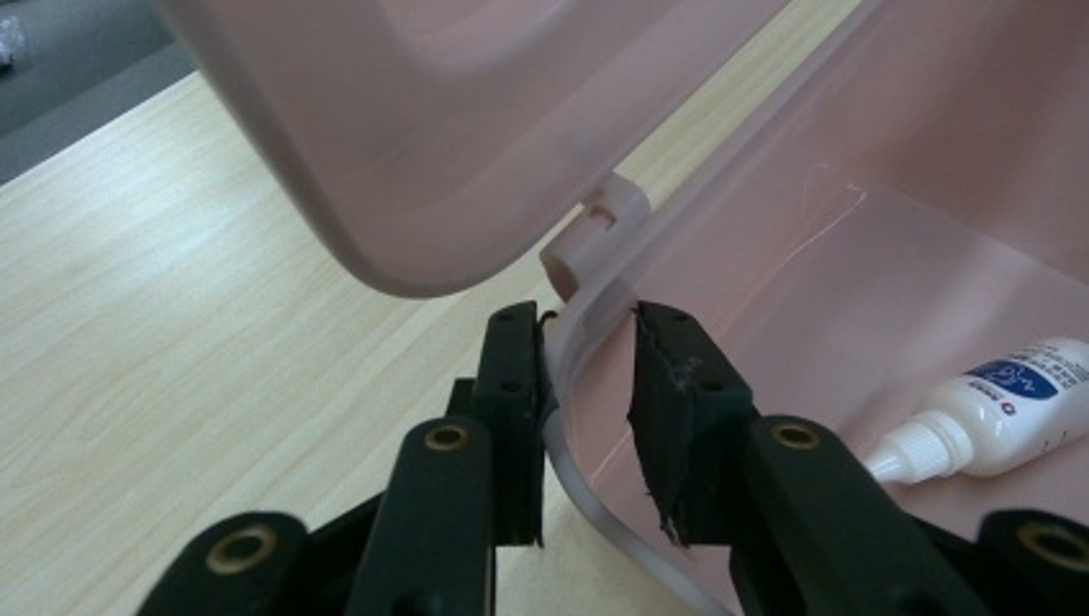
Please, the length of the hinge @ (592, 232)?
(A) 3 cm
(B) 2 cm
(B) 2 cm
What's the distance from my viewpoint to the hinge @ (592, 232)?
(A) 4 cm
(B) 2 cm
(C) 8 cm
(C) 8 cm
